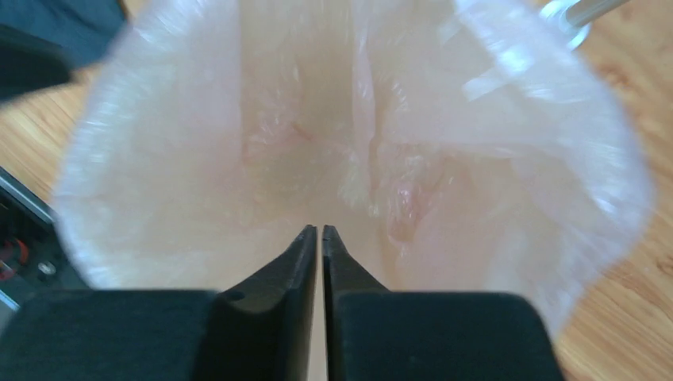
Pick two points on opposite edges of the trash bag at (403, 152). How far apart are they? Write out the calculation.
Real span ≈ 23.6 cm
Opposite edges: (80, 121), (648, 177)
Span in pixels = √((648 - 80)² + (177 - 121)²) = 571 px
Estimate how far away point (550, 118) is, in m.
0.135
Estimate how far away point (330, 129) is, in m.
0.316
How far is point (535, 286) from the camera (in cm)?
14.3
